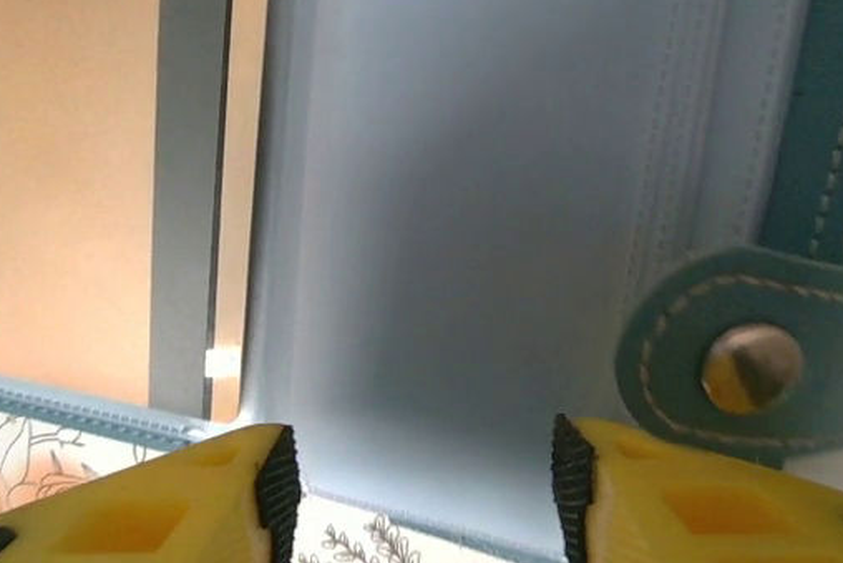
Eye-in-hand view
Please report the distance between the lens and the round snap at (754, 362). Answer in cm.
The camera is 7.8 centimetres from the round snap at (754, 362).
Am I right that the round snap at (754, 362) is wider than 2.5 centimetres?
No.
